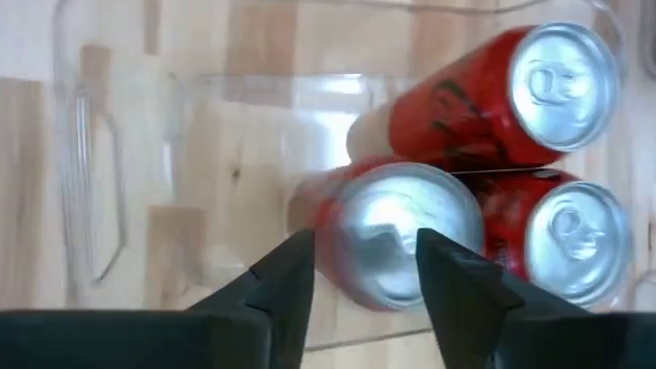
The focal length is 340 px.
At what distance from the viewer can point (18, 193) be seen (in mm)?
210

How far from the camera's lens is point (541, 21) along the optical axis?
286 mm

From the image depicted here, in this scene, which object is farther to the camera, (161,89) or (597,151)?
(597,151)

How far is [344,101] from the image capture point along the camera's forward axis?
251mm

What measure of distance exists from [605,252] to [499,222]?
47 millimetres

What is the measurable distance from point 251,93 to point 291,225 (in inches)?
3.84

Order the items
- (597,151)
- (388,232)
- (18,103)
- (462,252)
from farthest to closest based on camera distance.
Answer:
(597,151) → (18,103) → (388,232) → (462,252)

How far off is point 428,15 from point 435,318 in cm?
25.0

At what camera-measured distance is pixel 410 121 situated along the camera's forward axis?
0.683 ft

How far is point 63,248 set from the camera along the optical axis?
21.5cm

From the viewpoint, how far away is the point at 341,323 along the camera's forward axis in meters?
0.251

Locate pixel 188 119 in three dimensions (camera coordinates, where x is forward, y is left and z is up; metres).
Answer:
(0.230, 0.094, 0.044)

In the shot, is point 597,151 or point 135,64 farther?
point 597,151

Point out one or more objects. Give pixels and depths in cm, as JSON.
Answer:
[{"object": "red can", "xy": [395, 238], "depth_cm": 12.4}]

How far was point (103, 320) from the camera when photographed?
0.035 metres

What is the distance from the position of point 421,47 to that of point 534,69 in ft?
0.466

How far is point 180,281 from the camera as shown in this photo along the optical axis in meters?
0.229

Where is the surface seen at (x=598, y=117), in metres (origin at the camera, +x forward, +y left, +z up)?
(0.142, -0.116, 0.029)
